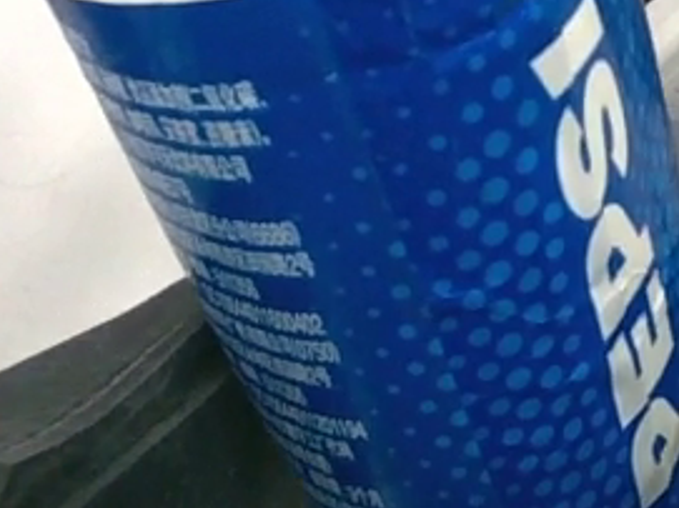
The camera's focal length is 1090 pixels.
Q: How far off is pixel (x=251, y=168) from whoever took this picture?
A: Pixel (x=251, y=168) sits about 8.4 cm away.
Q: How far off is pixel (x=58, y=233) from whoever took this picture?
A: Pixel (x=58, y=233) sits about 55.8 cm away.
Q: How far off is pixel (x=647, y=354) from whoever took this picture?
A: Pixel (x=647, y=354) sits about 10.2 cm away.
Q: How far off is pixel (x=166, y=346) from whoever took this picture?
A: Pixel (x=166, y=346) sits about 10.3 cm away.
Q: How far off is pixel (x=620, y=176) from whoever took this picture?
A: Pixel (x=620, y=176) sits about 9.2 cm away.
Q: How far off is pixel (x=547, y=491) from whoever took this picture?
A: Pixel (x=547, y=491) sits about 10.1 cm away.
